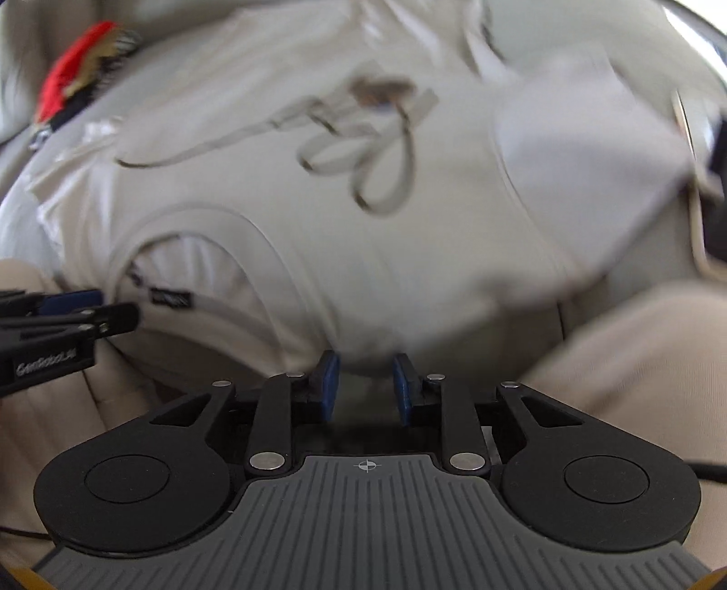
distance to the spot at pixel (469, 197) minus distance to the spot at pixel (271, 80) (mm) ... -106
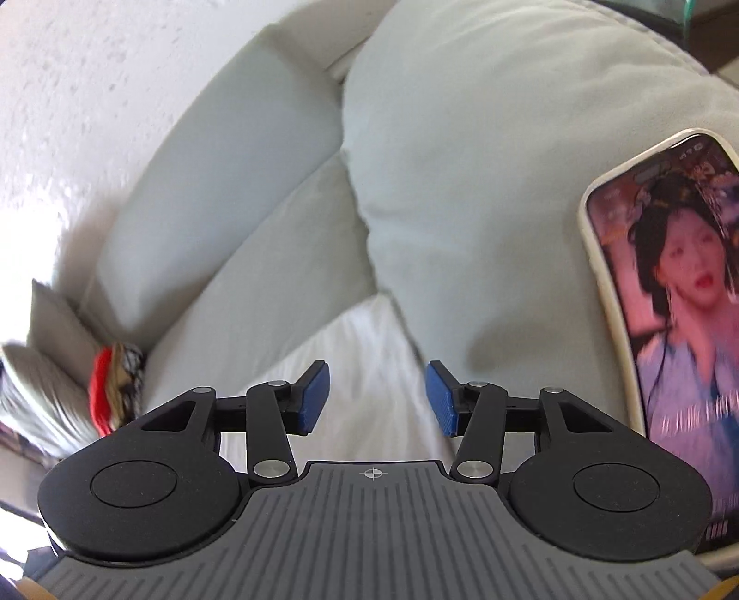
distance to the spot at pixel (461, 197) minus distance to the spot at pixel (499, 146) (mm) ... 27
